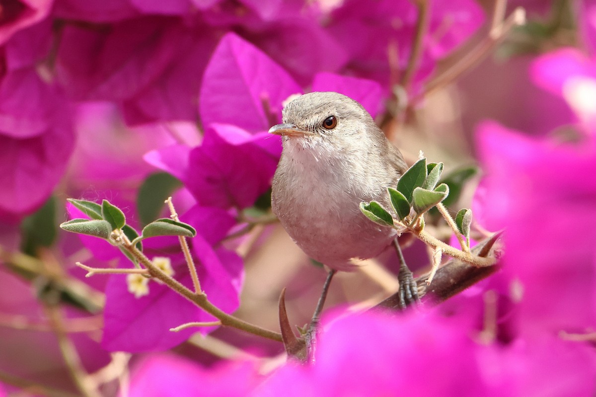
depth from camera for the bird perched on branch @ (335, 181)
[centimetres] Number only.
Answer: 32.2
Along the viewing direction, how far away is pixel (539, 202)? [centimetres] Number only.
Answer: 23.3
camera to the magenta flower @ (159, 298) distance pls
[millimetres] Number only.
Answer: 326
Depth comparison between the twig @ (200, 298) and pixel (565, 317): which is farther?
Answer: twig @ (200, 298)
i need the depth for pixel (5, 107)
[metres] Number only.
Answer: 0.367
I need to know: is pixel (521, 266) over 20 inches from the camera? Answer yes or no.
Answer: no
